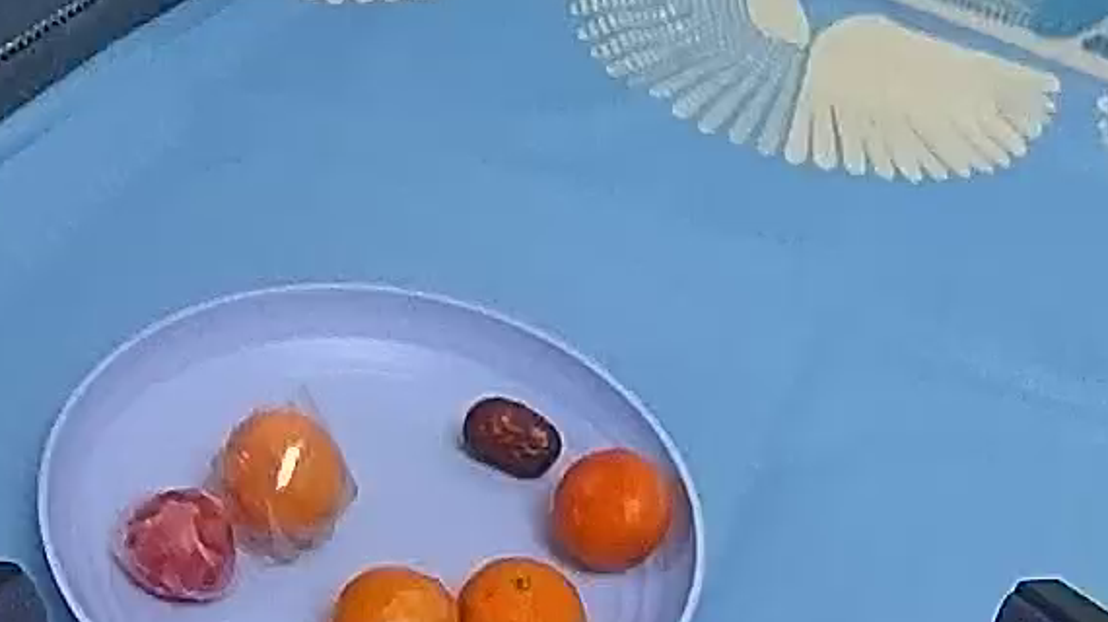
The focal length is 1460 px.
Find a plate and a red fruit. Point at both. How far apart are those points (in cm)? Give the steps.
Plate: at (387, 364), depth: about 50.8 cm
Red fruit: at (181, 549), depth: about 40.4 cm
Offset in the image plane: about 6.8 cm
Depth offset = 50.8 - 40.4 = 10.4 cm
Distance = sqrt(offset in the image plane^2 + depth offset^2) = sqrt(6.8^2 + 10.4^2) = 12.4 cm
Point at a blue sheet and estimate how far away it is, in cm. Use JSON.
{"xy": [926, 399], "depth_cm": 55.4}
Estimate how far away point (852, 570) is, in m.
0.473
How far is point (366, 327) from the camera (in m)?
0.512
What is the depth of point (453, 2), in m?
0.768
